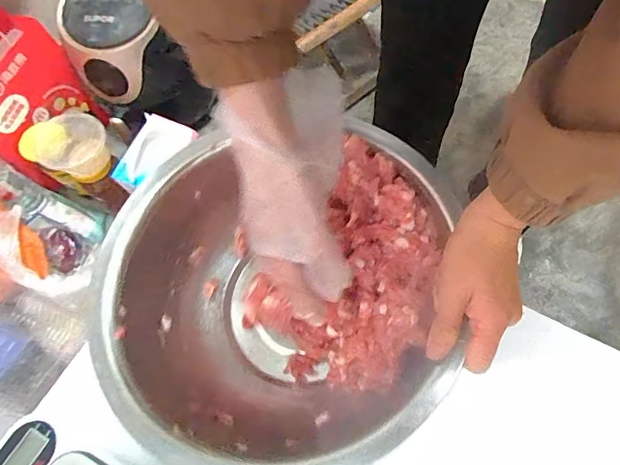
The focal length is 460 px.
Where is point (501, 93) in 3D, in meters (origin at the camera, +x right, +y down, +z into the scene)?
(0.454, -0.330, 1.023)

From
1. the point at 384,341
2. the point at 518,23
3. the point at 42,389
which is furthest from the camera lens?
the point at 518,23

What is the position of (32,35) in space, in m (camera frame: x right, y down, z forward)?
(-0.489, -0.357, 0.930)

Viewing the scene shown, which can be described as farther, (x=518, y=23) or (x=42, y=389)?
(x=518, y=23)

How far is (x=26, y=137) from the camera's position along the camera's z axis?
3.096 ft

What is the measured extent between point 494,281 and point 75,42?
87.9 centimetres

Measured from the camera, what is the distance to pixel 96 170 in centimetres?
90.7

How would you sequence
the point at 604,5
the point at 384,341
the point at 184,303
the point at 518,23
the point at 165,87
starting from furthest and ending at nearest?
the point at 518,23
the point at 165,87
the point at 184,303
the point at 384,341
the point at 604,5

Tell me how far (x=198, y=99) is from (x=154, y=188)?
670mm

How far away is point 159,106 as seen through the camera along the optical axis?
0.963 metres

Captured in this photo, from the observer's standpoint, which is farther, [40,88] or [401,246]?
[40,88]

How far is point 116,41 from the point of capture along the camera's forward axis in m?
0.897

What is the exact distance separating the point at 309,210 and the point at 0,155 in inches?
34.08

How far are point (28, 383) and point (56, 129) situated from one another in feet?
1.443

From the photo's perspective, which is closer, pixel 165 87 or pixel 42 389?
pixel 42 389

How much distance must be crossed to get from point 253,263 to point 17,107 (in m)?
0.719

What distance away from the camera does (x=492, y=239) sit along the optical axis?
299mm

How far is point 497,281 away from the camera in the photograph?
29.1 cm

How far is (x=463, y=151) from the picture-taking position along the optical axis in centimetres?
102.1

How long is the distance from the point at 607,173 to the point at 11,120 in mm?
1006

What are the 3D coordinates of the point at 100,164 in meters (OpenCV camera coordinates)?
(-0.366, -0.124, 0.911)

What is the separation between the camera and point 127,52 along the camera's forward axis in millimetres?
893

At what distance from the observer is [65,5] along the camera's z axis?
895 millimetres
